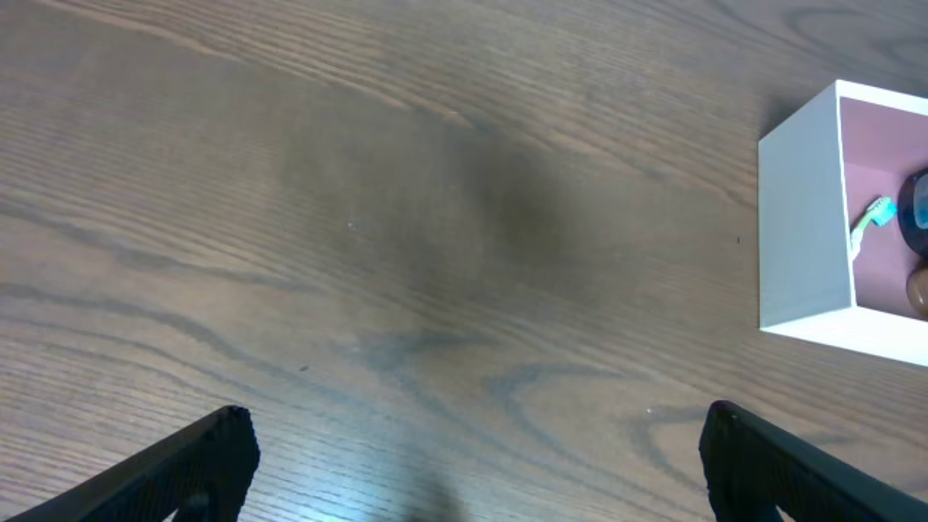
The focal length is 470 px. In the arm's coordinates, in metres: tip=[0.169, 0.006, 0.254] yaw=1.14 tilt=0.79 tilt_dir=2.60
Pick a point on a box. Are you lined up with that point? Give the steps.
Box: pixel (819, 158)
Going straight down, the gripper lands at: (424, 421)
Error right in the image ≈ 0.296 m
Error up in the image ≈ 0.197 m
Image right, in the arm's axes = (cos(yaw), sin(yaw)) = (cos(1.14), sin(1.14)) = (0.418, 0.909)
Image up, in the arm's axes = (-sin(yaw), cos(yaw)) = (-0.909, 0.418)
Move = error right · image right + error up · image up = 0.296 · (0.418, 0.909) + 0.197 · (-0.909, 0.418) = (-0.055, 0.351) m
Goal = tip + move = (0.169, 0.006) + (-0.055, 0.351) = (0.114, 0.357) m
Length of the move = √((-0.055)² + 0.351²) = 0.355 m
Lined up (within 0.02 m)? 0.355 ≥ 0.02, so no
